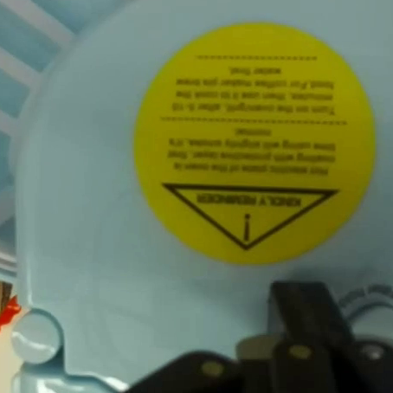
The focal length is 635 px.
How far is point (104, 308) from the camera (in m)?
0.183
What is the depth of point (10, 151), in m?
0.233
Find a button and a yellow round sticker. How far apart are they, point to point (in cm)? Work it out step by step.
Button: pixel (373, 320), depth ≈ 17.3 cm
Yellow round sticker: pixel (253, 143), depth ≈ 17.3 cm
Gap in the image plane ≈ 5.9 cm
Depth gap = 17.3 − 17.3 = 0.0 cm
Distance = √(gap in the image plane² + depth gap²) = √(5.9² + 0.0²) = 5.9 cm
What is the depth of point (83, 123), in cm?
17.9
